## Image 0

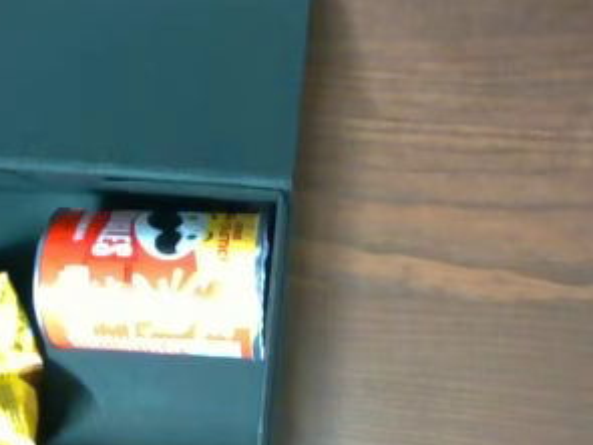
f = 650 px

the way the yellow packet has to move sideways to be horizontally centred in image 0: right.
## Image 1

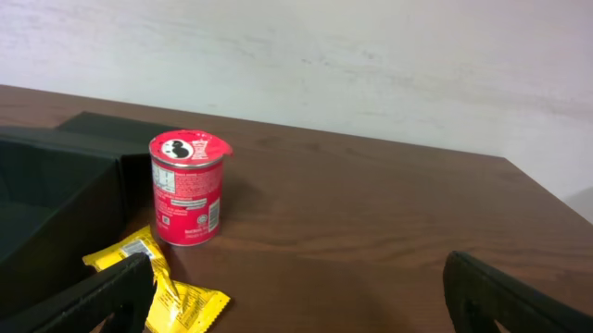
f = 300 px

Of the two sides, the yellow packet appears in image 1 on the left.
